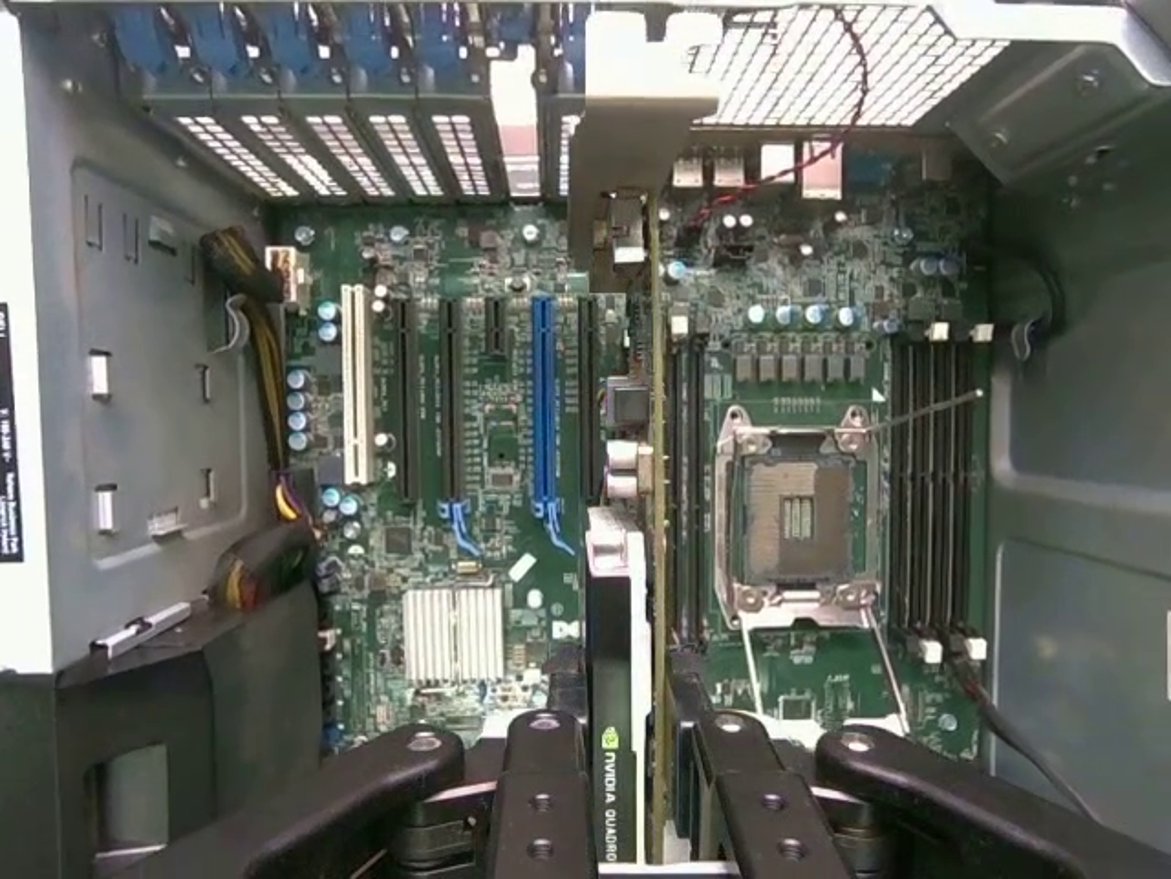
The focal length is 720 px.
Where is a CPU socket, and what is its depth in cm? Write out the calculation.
Location: (794, 489)
Edge pixels: (795, 427), (795, 621)
Span in pixels = 621 - 427 = 194 px
True span ≈ 8.7 cm
Depth = focal length × true span / span in pixels = 720 × 8.7 / 194 = 32.3 cm
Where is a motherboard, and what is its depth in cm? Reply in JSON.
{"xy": [452, 356], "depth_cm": 31.8}
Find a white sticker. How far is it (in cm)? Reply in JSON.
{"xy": [526, 559], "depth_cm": 32.7}
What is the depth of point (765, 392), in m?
0.329
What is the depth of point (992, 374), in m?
0.331
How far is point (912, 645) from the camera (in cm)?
31.5
